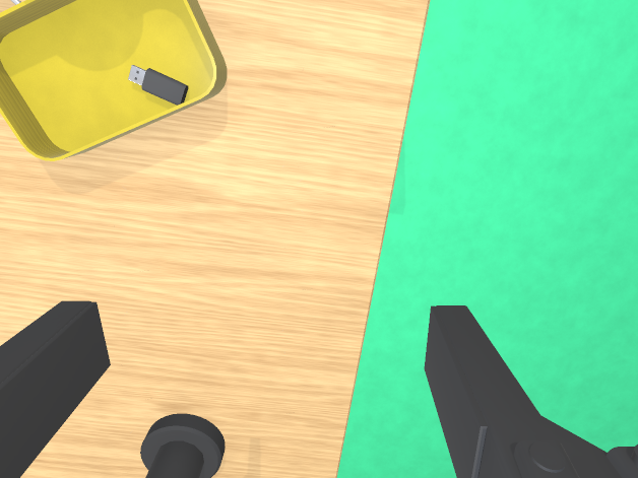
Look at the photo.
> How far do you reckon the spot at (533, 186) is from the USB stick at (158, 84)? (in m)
1.060
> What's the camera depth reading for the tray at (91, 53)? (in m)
0.318
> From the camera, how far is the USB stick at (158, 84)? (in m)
0.317
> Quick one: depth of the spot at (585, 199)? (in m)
1.097
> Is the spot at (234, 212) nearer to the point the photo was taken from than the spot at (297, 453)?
yes
